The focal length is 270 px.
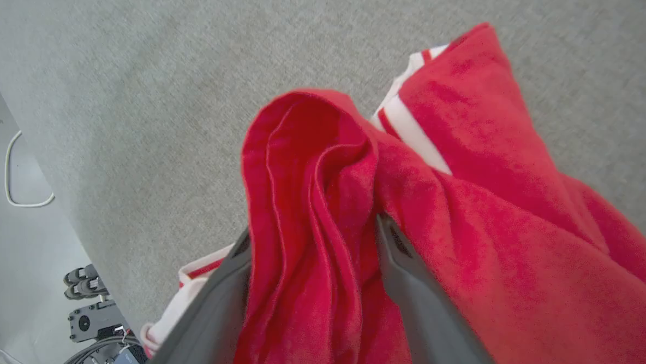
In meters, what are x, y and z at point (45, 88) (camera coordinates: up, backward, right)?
(0.073, -0.200, -0.217)

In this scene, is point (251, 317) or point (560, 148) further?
point (560, 148)

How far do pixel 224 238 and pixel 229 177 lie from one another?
32 mm

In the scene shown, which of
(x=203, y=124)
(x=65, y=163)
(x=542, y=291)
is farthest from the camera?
(x=65, y=163)

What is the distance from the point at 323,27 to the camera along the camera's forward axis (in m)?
0.137

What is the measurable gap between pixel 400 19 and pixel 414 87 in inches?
2.14

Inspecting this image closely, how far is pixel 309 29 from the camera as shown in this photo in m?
0.138

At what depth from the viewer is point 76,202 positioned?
179 millimetres

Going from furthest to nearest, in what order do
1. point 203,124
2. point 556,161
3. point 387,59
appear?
point 203,124
point 387,59
point 556,161

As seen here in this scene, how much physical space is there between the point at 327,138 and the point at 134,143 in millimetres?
139

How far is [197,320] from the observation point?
6.1 centimetres

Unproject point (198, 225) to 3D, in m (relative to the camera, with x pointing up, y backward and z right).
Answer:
(-0.024, -0.146, -0.068)

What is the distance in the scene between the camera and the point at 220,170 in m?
0.144

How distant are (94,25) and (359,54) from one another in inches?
7.89

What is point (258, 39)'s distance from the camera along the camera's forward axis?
0.475 feet

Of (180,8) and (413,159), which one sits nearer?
(413,159)

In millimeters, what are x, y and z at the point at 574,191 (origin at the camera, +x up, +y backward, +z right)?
(-3, -90, 86)

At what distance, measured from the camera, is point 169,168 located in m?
0.156

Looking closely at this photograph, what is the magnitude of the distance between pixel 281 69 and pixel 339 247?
0.099m

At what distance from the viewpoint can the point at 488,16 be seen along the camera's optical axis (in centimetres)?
12.1

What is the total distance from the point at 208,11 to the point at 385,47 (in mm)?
107

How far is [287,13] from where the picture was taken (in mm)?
143

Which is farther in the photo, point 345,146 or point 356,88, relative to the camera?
point 356,88
